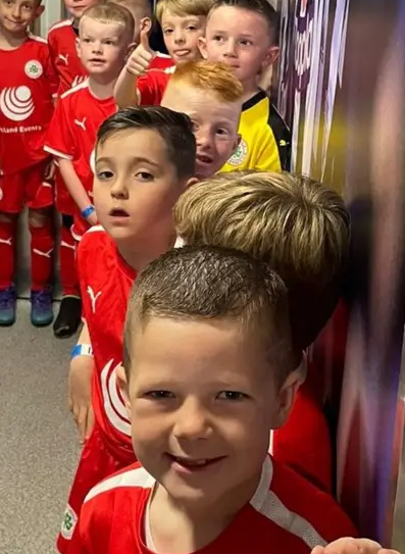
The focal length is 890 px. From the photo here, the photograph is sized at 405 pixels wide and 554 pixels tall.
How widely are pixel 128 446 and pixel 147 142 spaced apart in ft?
1.78

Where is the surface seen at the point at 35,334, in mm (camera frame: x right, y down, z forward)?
(-742, 253, 3939)

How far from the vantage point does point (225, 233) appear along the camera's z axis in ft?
3.56

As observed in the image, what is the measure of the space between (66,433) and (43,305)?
1.18 meters

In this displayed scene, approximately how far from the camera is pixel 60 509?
2576 mm

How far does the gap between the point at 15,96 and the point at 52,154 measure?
361 mm

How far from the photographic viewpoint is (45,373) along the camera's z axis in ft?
11.5

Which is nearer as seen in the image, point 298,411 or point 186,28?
point 298,411

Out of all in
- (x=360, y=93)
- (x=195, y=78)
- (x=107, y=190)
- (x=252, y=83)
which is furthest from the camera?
(x=252, y=83)

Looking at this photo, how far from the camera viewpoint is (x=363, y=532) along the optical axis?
950mm

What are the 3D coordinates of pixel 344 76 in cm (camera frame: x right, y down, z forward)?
(20, -28, 126)

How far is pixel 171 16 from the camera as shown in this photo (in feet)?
10.5

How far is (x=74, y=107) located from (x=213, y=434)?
2962 millimetres

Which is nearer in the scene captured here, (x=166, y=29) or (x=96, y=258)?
(x=96, y=258)

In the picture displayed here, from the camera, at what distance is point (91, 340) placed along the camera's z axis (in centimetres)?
169

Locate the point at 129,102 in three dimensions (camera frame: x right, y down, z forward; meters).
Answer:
(-0.22, -0.51, 2.63)

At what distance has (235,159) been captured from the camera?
223 centimetres

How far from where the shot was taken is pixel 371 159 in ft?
3.10

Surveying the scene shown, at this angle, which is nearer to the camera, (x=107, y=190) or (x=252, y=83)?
(x=107, y=190)

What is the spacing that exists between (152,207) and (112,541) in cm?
64

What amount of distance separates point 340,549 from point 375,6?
58 cm

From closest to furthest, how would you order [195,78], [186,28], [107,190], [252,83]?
[107,190]
[195,78]
[252,83]
[186,28]

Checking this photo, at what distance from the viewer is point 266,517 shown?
0.91 m
